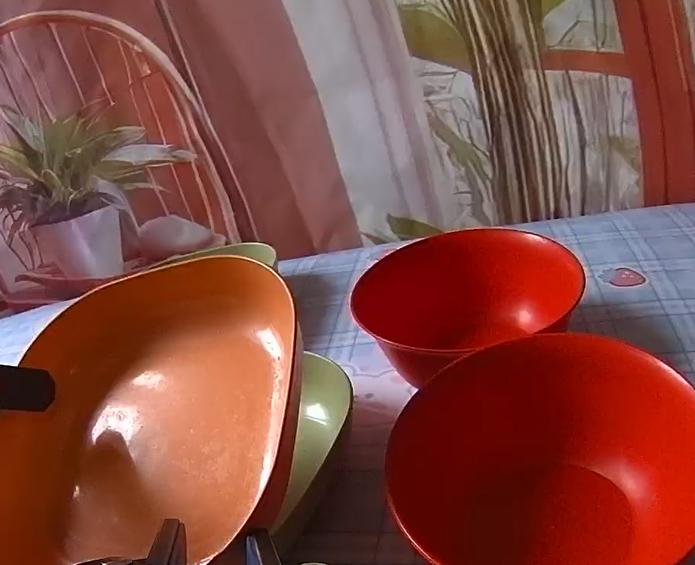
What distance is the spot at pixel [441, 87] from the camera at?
19.5 inches.

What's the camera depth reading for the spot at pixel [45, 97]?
The spot at pixel [45, 97] sits about 22.1 inches away.

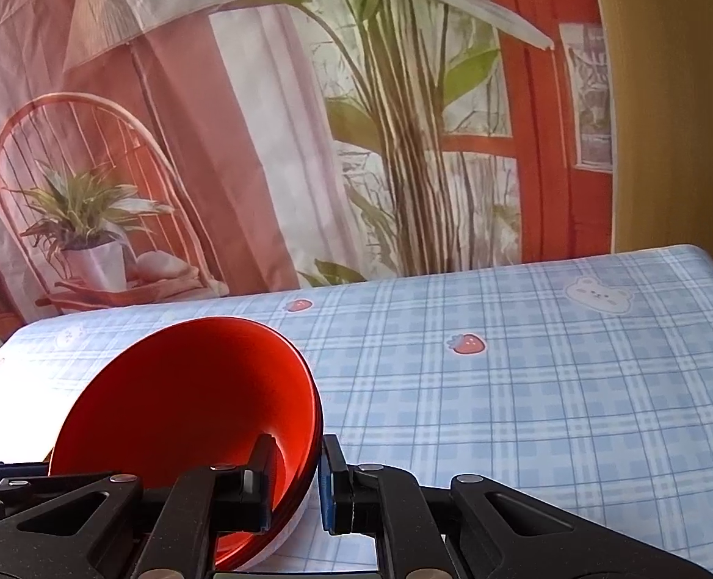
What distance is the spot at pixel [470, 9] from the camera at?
14.4 inches.

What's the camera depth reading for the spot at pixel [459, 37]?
The spot at pixel [459, 37] sits about 15.1 inches away.

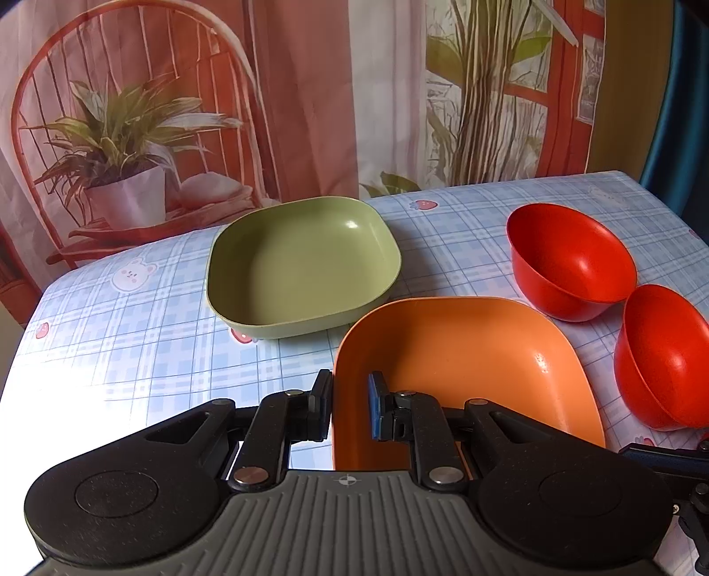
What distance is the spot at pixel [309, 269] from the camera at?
10.5 inches.

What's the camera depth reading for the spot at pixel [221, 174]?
The spot at pixel [221, 174] sits about 15.0 inches away.

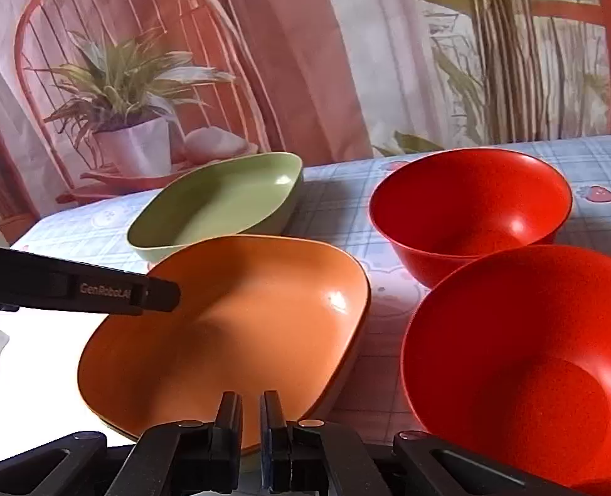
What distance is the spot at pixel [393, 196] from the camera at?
11.4 inches.

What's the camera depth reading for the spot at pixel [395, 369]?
The spot at pixel [395, 369] sits about 9.0 inches away.

